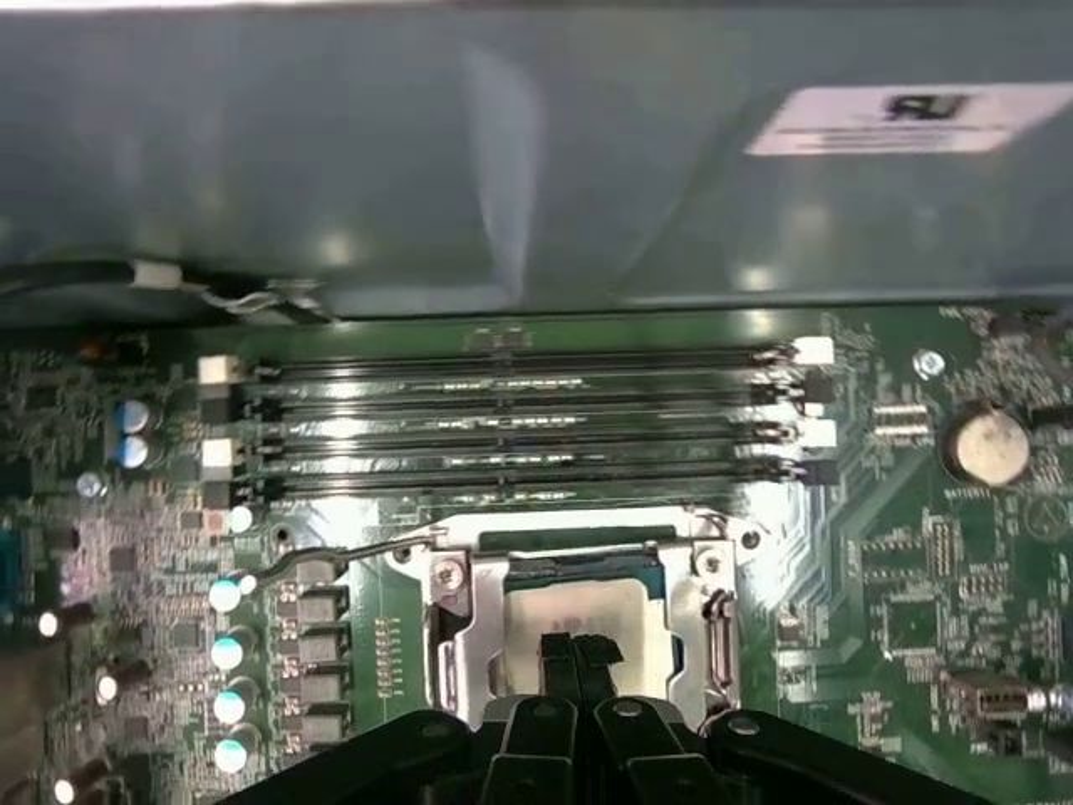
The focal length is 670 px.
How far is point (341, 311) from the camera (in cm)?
17.7
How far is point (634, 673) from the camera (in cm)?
17.4
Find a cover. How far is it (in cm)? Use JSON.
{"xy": [483, 624], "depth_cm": 17.0}
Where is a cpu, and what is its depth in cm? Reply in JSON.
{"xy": [579, 587], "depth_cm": 17.2}
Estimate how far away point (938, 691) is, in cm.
18.3
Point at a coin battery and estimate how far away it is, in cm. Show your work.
Location: (984, 445)
Endpoints: (944, 427), (1029, 464)
Size in pixels = √((1029 − 944)² + (464 − 427)²) = 93 px
Actual size ≈ 2.3 cm
Depth = focal length × actual size / size in pixels = 670 × 2.3 / 93 = 16.6 cm
